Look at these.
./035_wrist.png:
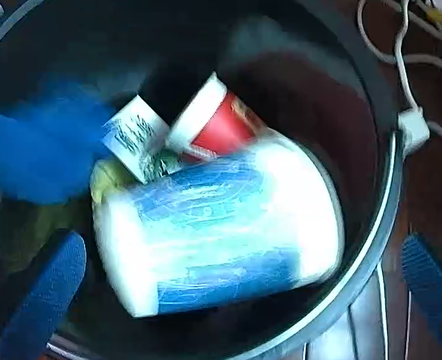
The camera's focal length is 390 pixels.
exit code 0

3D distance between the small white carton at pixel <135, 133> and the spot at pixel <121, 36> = 3.8 inches
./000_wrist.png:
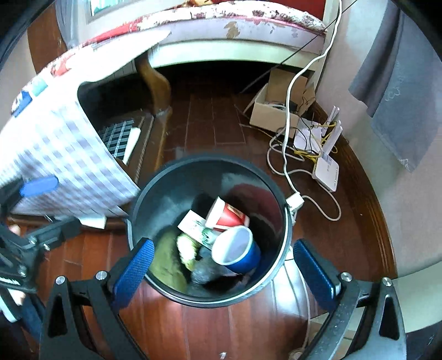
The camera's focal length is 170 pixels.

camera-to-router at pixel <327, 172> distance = 20.9 inches
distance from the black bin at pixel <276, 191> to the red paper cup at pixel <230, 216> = 4.9 inches
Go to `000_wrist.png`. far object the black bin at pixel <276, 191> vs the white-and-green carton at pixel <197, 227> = the white-and-green carton
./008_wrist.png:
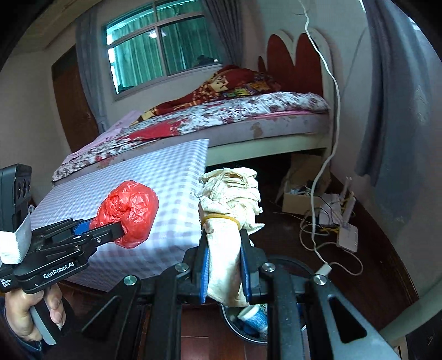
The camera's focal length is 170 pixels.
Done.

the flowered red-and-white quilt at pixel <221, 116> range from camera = 29.0 inches
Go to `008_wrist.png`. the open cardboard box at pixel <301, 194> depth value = 31.3 inches
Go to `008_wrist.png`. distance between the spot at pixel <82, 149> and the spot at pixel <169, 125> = 37.3 inches
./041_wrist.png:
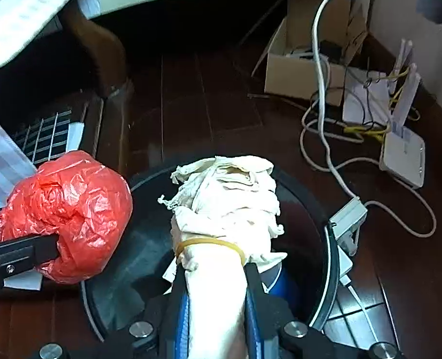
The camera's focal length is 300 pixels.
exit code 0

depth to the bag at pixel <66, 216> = 5.3 inches
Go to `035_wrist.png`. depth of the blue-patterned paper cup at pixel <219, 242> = 5.4 inches
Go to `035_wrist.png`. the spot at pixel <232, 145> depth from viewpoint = 11.3 inches
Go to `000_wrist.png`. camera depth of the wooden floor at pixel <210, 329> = 12.9 inches
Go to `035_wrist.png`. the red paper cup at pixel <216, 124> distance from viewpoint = 11.1 inches
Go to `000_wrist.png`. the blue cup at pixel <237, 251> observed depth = 11.7 inches
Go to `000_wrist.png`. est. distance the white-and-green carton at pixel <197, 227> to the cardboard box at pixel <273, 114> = 20.5 inches
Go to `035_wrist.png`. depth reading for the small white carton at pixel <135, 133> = 13.2 inches
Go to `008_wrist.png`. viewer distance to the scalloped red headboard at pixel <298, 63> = 32.3 inches
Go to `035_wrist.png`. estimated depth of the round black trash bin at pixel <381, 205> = 6.6 inches
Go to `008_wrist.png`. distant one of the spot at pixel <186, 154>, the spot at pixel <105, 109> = the spot at pixel <105, 109>
